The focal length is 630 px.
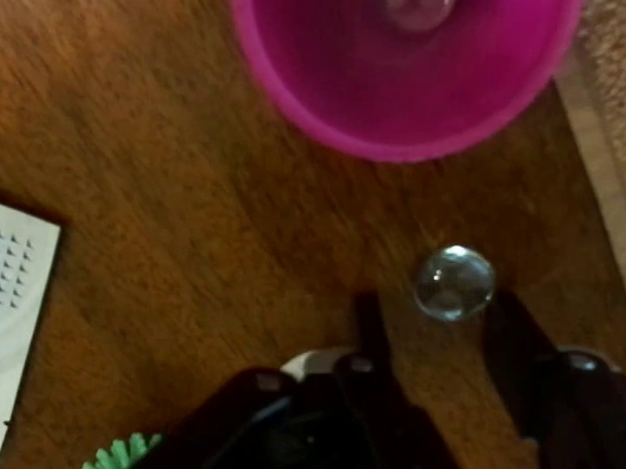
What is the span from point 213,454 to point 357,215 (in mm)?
76

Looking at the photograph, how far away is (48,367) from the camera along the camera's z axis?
0.176 meters

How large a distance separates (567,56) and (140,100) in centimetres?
9.7

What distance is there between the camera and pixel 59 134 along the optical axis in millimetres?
151

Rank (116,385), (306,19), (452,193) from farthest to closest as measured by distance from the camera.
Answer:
(116,385), (452,193), (306,19)

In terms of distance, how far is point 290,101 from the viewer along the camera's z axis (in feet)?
0.381

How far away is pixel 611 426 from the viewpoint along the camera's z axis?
0.319 ft

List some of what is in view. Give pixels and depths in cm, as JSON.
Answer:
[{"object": "pink bowl", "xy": [401, 123], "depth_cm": 12.8}, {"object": "tabletop", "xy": [112, 68], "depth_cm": 14.5}, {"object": "loose pebble", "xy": [454, 284], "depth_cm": 16.4}]

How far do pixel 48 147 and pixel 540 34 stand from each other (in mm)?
111

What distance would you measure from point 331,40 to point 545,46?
4.4 cm

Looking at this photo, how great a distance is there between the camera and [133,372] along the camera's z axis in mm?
176

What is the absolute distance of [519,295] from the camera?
0.165 metres

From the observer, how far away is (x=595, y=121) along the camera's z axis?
14.7 centimetres

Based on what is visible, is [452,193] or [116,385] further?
[116,385]

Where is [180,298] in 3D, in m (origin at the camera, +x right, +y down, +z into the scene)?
(-0.035, 0.017, 0.167)

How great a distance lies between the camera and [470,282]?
0.164m

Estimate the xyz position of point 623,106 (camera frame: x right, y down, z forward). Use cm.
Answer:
(7.1, -2.9, 14.5)

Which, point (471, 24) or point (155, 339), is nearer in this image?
point (471, 24)
